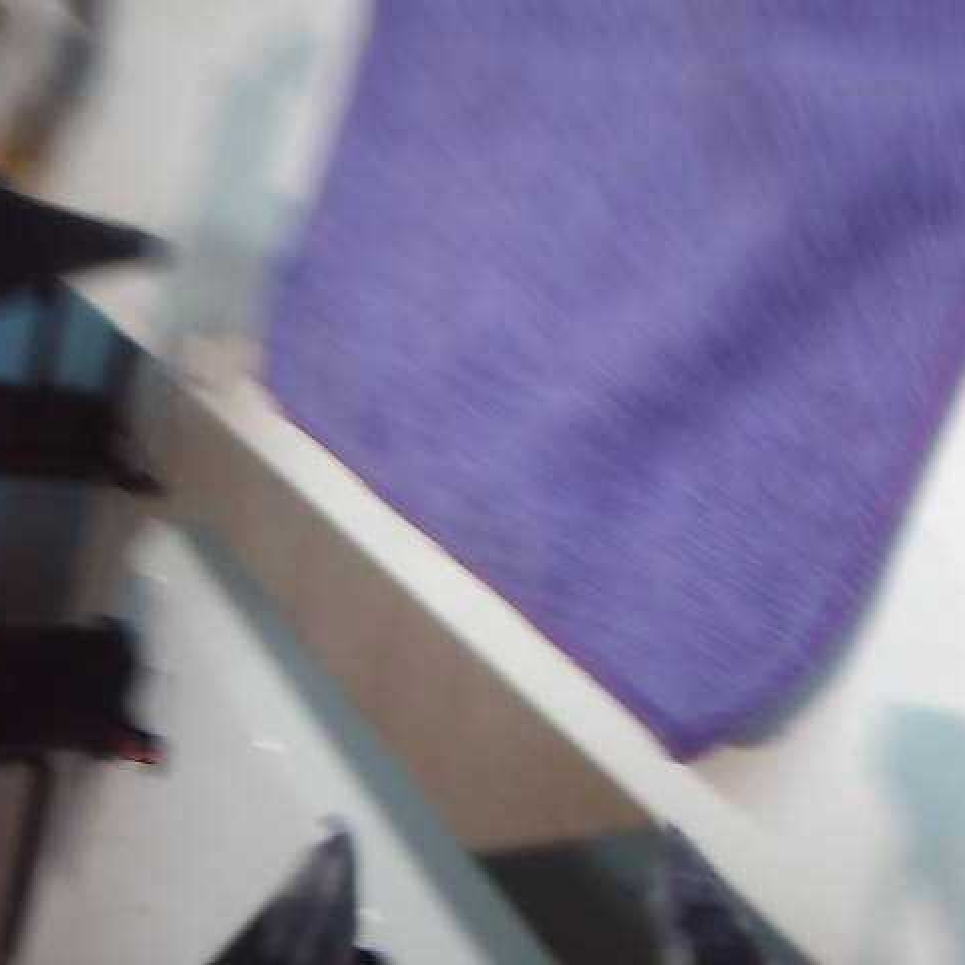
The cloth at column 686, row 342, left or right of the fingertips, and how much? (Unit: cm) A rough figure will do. 3 cm right.
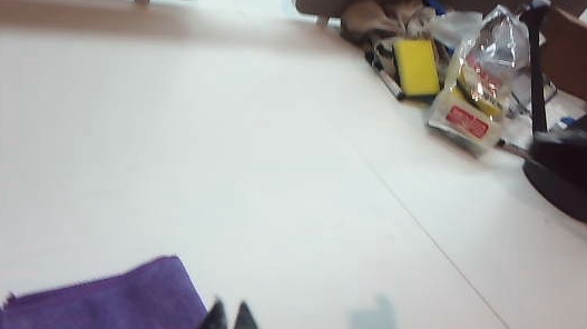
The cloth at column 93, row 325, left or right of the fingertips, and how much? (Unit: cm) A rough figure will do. 13 cm left.
